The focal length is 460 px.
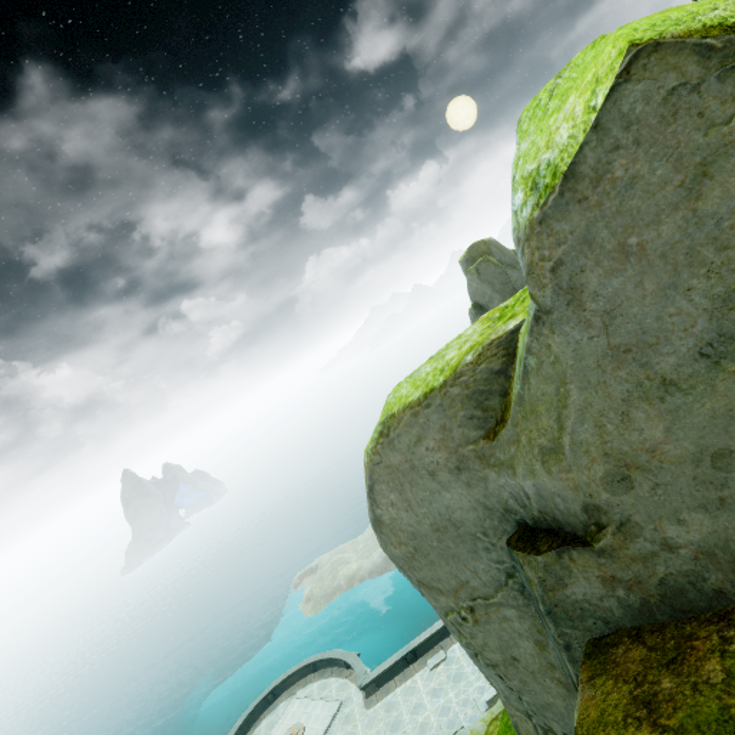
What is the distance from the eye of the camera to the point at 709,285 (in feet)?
5.93

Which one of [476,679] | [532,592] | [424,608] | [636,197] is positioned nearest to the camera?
[636,197]

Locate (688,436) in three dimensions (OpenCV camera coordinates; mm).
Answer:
(1390, 299, 1945)

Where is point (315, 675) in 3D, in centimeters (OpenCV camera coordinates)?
(-382, 2356, 3450)

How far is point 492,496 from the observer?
9.94 ft

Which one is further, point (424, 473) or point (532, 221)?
point (424, 473)

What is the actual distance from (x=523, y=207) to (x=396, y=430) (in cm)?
177

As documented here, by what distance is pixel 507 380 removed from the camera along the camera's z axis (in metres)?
2.83

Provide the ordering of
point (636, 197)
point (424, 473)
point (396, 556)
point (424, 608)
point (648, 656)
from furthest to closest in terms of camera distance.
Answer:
point (424, 608) > point (396, 556) > point (424, 473) > point (648, 656) > point (636, 197)

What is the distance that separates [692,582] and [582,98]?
225 cm

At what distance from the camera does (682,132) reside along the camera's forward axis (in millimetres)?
1746

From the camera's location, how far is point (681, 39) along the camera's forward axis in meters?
1.70

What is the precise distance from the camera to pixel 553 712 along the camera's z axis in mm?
3373

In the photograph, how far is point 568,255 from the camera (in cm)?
209

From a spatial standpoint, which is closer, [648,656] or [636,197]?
[636,197]

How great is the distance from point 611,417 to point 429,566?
2.11 m

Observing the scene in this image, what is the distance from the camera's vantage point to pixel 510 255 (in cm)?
2606

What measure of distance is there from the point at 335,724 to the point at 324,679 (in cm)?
481

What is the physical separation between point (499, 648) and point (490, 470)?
1623mm

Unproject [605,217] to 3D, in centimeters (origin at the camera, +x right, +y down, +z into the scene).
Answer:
(103, -64, 196)

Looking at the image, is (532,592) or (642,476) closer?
(642,476)

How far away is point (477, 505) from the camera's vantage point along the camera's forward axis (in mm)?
3151

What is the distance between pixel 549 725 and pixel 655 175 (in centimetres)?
395
